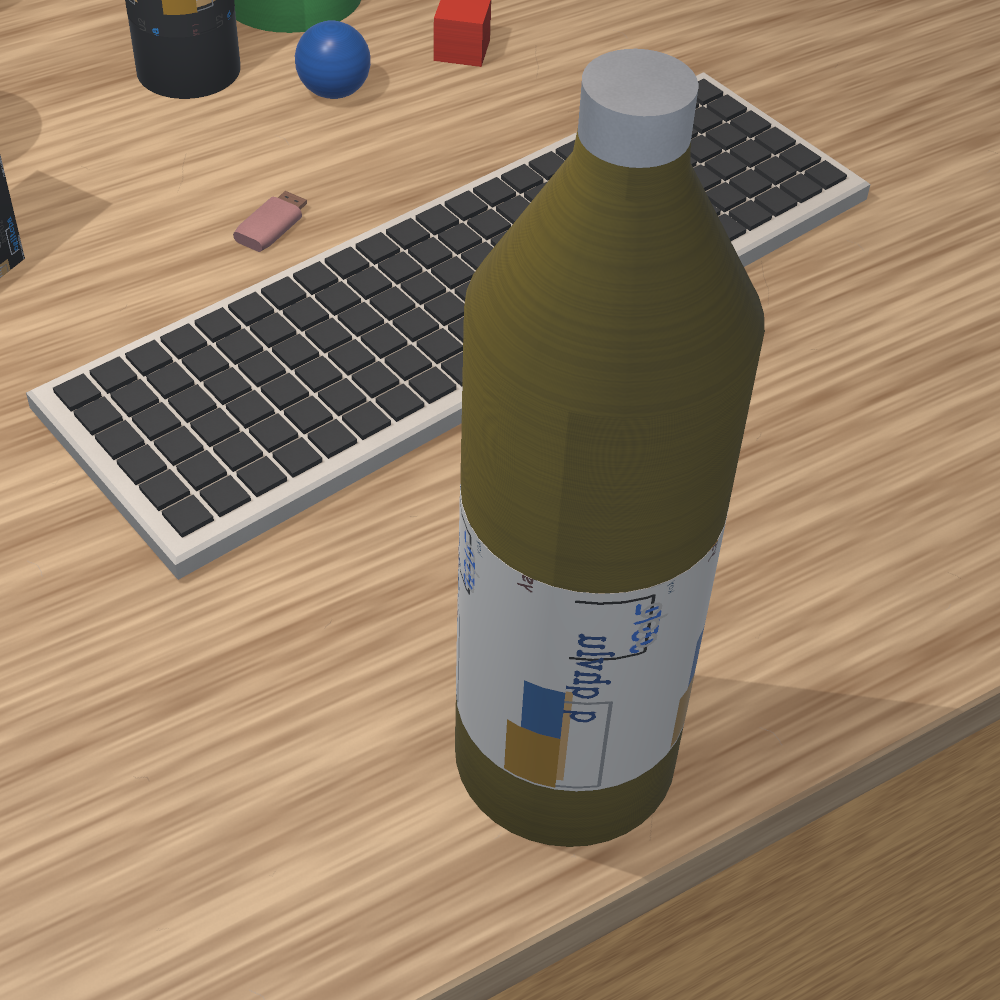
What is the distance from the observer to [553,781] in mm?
592

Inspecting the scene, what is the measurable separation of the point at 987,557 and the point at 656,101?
0.38 m

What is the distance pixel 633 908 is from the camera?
2.063 ft

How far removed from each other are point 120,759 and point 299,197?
0.35 m

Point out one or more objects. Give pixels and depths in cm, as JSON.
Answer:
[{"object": "bottle", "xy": [597, 466], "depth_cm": 46.7}, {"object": "keyboard", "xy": [364, 345], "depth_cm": 78.6}]

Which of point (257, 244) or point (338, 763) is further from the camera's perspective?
point (257, 244)

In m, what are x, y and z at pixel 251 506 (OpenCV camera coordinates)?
(-0.108, 0.003, 0.716)

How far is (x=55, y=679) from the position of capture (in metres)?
0.67

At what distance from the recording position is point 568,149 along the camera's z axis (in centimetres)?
88.9

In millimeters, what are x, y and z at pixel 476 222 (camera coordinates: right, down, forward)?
(-12, -143, 845)

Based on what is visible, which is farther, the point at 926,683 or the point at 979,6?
the point at 979,6

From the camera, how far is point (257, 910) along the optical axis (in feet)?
1.98

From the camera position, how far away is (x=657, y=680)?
21.92 inches

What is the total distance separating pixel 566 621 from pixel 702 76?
1.694ft

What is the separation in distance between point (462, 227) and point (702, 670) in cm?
28.4

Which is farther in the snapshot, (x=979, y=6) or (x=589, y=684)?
(x=979, y=6)

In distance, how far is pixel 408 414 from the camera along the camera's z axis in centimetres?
75.5

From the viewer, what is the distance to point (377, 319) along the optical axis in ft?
2.60
